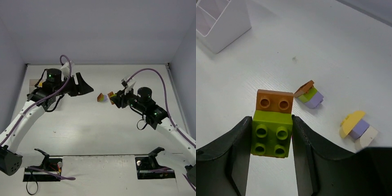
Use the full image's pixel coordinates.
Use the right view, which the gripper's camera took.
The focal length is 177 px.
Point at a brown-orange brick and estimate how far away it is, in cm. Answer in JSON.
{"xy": [274, 100], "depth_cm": 14.8}
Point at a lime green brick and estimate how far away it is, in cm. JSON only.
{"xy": [272, 140], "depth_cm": 13.6}
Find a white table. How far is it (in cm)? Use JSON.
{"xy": [197, 91], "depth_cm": 45.3}
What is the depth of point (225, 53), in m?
0.499
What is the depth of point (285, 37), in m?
0.501
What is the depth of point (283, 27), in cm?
51.8
